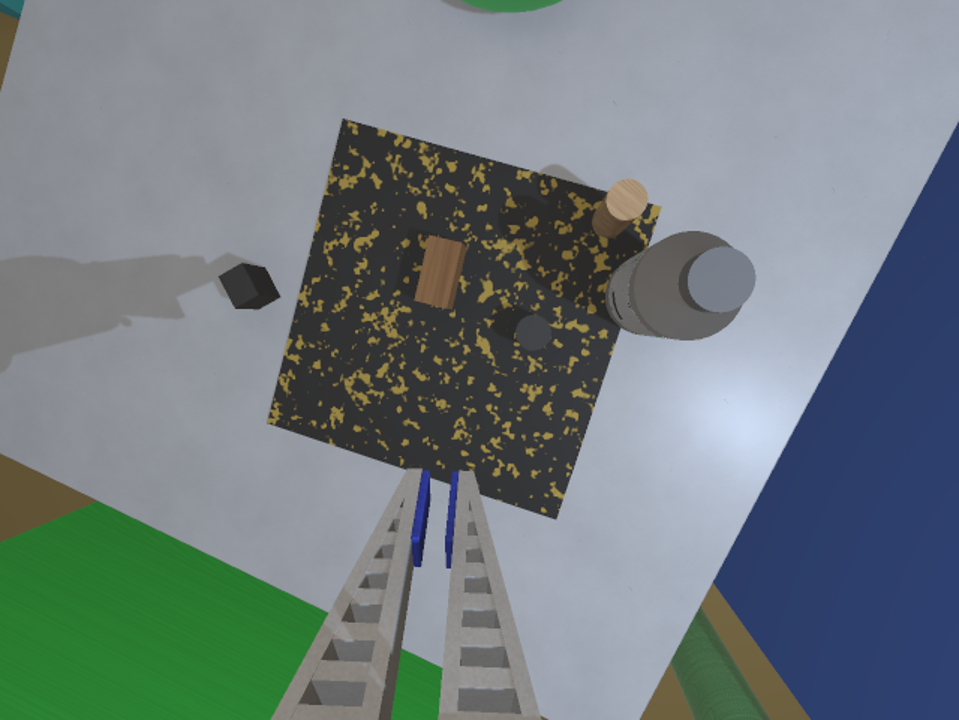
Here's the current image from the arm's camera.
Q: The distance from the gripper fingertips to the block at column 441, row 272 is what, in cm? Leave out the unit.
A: 22.3
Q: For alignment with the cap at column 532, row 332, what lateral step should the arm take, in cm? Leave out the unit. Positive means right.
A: +4.4
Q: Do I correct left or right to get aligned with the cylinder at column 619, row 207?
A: right
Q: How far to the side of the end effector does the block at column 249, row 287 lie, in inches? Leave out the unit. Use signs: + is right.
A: -6.6
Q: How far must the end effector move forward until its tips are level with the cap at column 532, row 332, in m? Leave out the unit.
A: 0.192
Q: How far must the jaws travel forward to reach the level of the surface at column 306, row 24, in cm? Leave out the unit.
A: 34.6
